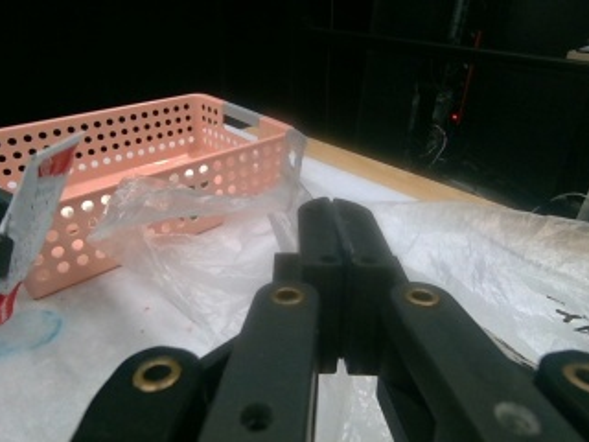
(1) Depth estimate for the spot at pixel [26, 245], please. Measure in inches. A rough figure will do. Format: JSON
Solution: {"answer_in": 8}
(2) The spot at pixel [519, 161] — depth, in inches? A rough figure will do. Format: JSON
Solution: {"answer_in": 67}
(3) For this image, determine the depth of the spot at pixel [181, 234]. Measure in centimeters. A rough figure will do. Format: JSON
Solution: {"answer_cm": 37}
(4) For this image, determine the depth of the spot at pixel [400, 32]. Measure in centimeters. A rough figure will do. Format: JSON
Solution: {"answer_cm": 144}
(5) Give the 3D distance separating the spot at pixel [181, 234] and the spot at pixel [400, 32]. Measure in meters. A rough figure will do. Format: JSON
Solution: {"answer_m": 1.37}
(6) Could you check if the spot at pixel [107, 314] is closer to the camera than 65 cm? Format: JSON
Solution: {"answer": true}
